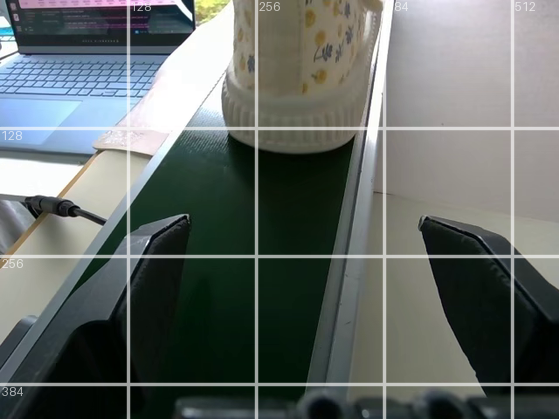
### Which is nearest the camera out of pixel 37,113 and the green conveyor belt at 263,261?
the green conveyor belt at 263,261

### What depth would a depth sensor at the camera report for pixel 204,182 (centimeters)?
~15.0 centimeters

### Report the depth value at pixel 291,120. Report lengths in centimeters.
~14.5 centimeters

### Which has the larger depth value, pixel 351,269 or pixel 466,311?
pixel 351,269

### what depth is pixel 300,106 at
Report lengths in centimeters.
~14.3 centimeters

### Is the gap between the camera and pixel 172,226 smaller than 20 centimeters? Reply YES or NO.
YES

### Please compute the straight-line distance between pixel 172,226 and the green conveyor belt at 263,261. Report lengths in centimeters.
~3.7 centimeters

